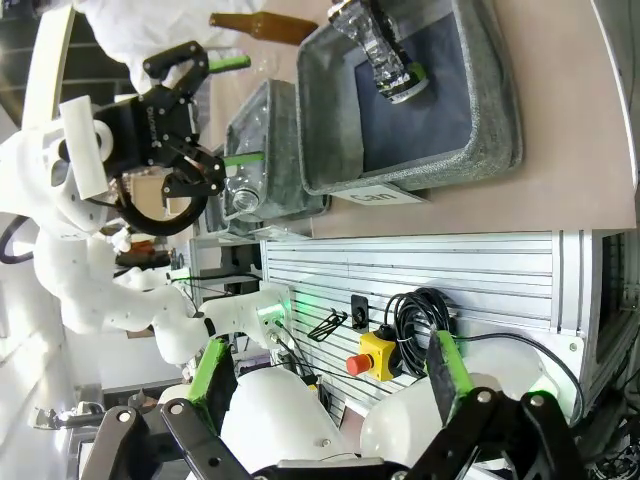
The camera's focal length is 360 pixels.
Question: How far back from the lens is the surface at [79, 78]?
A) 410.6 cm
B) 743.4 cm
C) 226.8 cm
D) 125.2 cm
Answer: A

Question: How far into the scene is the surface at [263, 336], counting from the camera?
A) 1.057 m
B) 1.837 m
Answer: A

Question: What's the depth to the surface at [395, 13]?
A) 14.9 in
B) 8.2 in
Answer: A

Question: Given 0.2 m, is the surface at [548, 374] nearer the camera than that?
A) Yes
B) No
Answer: B

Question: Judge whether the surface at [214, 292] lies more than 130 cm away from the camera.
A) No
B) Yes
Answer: B

